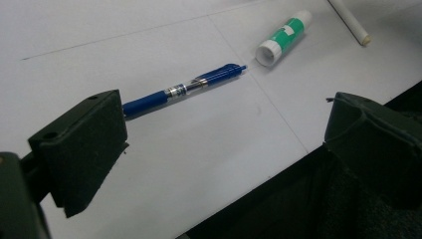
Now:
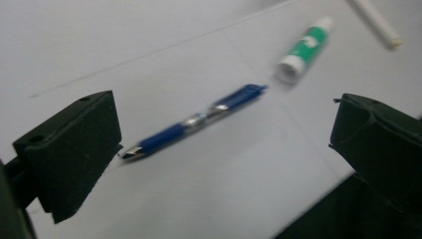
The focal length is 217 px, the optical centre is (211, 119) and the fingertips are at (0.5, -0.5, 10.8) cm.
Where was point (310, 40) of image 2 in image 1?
[288, 28]
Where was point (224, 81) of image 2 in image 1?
[207, 59]
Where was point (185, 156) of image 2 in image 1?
[166, 122]
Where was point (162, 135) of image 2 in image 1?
[145, 100]
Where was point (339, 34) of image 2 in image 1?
[317, 29]
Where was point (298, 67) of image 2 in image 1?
[276, 51]
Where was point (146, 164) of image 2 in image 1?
[130, 125]
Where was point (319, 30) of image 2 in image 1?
[297, 21]
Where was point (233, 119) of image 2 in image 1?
[213, 92]
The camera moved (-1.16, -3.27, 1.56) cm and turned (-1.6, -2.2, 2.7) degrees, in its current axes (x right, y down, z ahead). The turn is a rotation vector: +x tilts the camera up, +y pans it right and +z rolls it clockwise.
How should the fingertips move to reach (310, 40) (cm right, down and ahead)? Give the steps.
In image 1: (288, 28)
Lens distortion: small
With the camera's turn undone = (288, 28) rotated by (1.6, 2.2, -2.7) degrees = (294, 16)
Parallax in y = 16 - 40 = -24 px
Pixels from centre = 16 - 119 = -103 px
Depth = (focal length × move down - pixels from centre × move ahead) / parallax = (217 × (-3.27) - (-103) × 1.56) / (-24) = (-709.59 - (-160.68)) / (-24) = -548.91 / (-24) = 22.9 cm
Right of the camera ≈ 10.5 cm
Down from the camera ≈ -8.5 cm
Offset = (right, down, depth) - fingertips = (10.5, -8.5, 22.9) - (0.5, -0.5, 10.8) = (10.0, -8.0, 12.1) cm
Would closing now pinch that exact spot? no
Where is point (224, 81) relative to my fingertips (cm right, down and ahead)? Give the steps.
In image 1: (207, 59)
Lens distortion: small
With the camera's turn undone = (207, 59) rotated by (1.6, 2.2, -2.7) degrees = (212, 53)
Parallax in y = 53 - 81 = -28 px
Pixels from centre = 53 - 119 = -66 px
Depth = (focal length × move down - pixels from centre × move ahead) / parallax = (217 × (-3.27) - (-66) × 1.56) / (-28) = (-709.59 - (-102.96)) / (-28) = -606.63 / (-28) = 21.7 cm
Right of the camera = (x - centre x) × depth / focal length = (224 - 211) × 21.7 / 217 = 1.3 cm
Down from the camera = (y - centre y) × depth / focal length = (81 - 119) × 21.7 / 217 = -3.8 cm
Offset = (right, down, depth) - fingertips = (1.3, -3.8, 21.7) - (0.5, -0.5, 10.8) = (0.8, -3.3, 10.9) cm
Would closing now pinch that exact spot? no
